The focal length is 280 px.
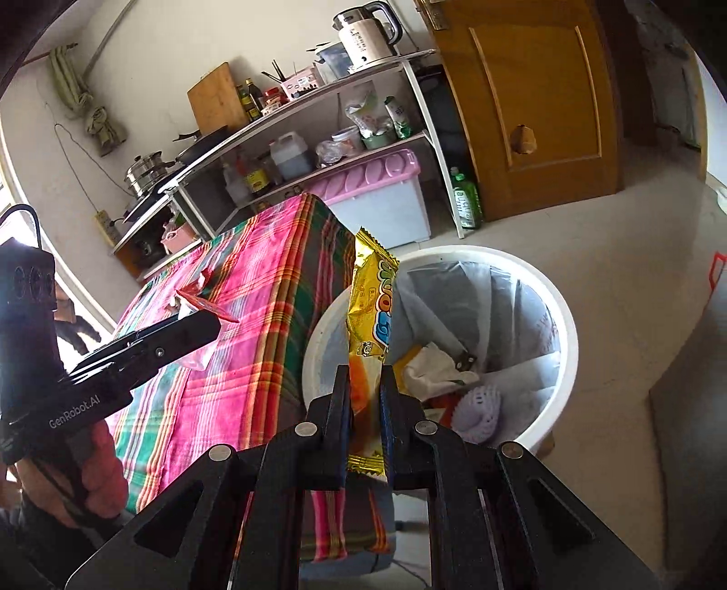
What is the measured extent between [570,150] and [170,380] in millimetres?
1386

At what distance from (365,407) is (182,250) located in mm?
1376

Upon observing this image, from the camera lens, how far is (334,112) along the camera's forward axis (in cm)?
109.0

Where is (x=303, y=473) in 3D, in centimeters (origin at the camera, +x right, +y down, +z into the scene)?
(-1.6, 4.5, 6.4)

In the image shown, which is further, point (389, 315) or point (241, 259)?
point (241, 259)

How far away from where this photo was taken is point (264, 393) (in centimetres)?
19.8

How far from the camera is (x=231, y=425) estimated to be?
184 mm

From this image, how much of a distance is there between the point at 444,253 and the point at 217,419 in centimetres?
27.5

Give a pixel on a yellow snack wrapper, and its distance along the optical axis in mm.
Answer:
(370, 313), 130 mm

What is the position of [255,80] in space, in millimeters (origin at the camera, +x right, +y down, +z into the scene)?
(-507, -1077, 937)

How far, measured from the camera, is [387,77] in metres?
0.936

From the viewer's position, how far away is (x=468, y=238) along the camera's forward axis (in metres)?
1.037

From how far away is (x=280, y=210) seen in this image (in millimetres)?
497

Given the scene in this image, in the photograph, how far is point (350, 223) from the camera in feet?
3.509

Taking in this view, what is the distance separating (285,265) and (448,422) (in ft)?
0.881

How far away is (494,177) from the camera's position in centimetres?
91.6

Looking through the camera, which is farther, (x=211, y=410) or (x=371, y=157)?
(x=371, y=157)

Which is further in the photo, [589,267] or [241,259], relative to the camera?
[589,267]
